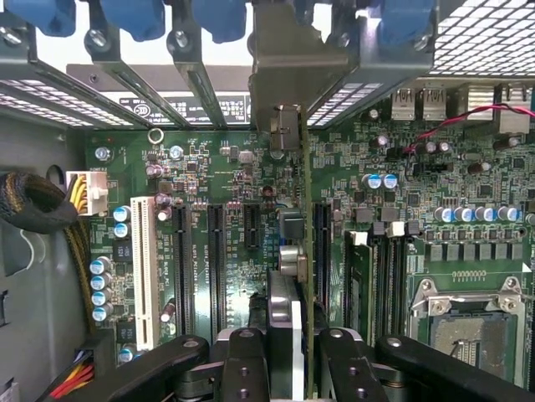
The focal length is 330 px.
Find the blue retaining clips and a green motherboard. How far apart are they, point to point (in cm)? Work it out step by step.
Blue retaining clips: at (138, 16), depth: about 7.1 cm
Green motherboard: at (234, 168), depth: about 19.2 cm
Gap in the image plane: about 2.2 cm
Depth gap = 19.2 - 7.1 = 12.1 cm
Total distance = sqrt(gap in the image plane^2 + depth gap^2) = sqrt(2.2^2 + 12.1^2) = 12.3 cm
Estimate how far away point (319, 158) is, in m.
0.195
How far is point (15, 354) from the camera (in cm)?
14.1
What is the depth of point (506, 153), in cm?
20.1
